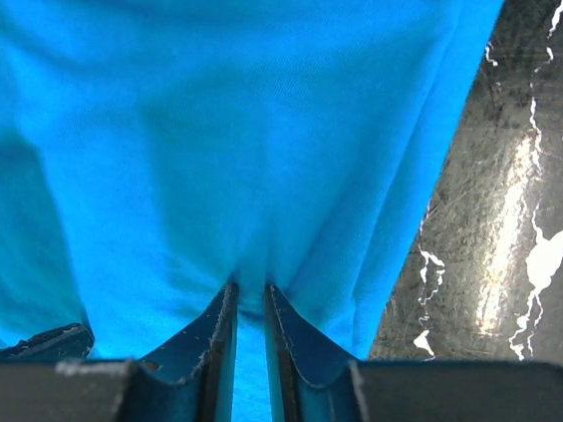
**what's the forward distance to the blue cloth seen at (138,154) from the fingertips along the approach axis**
approximately 2.5 centimeters

**What lateral offset separates the blue cloth from the gripper's fingertips?**
3.7 centimeters to the left

